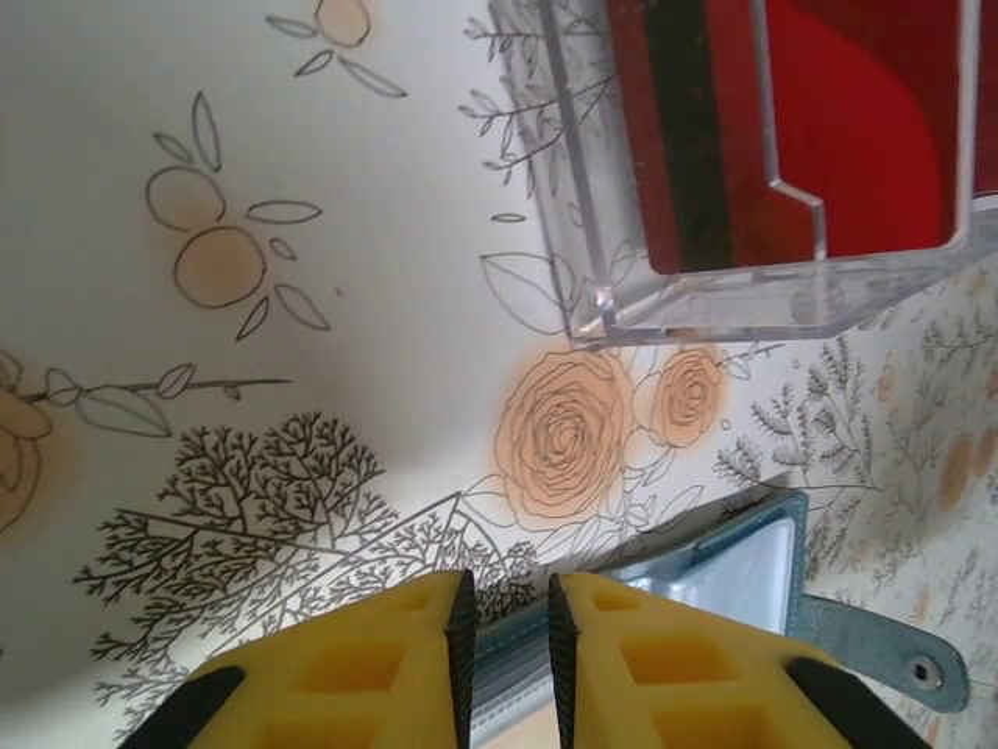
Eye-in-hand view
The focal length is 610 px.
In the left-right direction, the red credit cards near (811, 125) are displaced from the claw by 52mm right.
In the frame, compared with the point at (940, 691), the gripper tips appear higher.
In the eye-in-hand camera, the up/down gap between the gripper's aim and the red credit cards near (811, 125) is 65mm up.
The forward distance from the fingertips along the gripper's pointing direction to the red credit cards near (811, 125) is 44mm.
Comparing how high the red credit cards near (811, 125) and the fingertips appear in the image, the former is higher.
